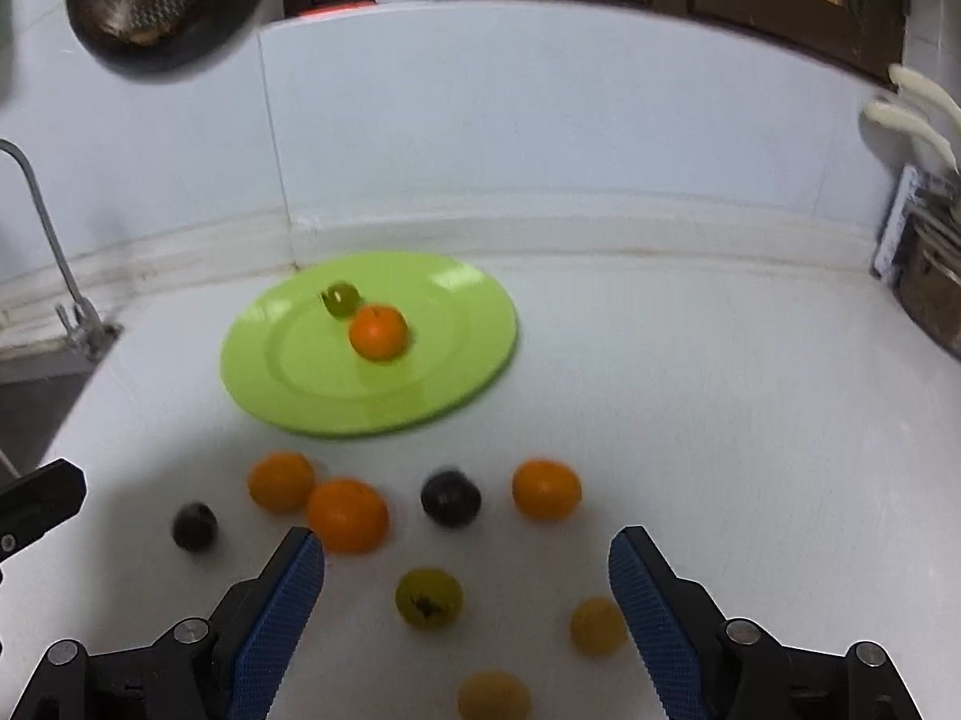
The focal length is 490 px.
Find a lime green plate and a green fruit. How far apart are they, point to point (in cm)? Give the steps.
Lime green plate: pixel (290, 361), depth: about 33.7 cm
Green fruit: pixel (430, 596), depth: about 19.0 cm
Difference in the image plane: about 15.7 cm
Depth difference = 33.7 - 19.0 = 14.7 cm
Straight-line distance = sqrt(difference in the image plane^2 + depth difference^2) = sqrt(15.7^2 + 14.7^2) = 21.5 cm
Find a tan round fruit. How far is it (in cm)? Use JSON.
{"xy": [491, 699], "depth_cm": 15.9}
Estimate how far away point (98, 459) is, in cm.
27.5
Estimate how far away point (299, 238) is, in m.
0.432
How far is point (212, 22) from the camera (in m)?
0.267
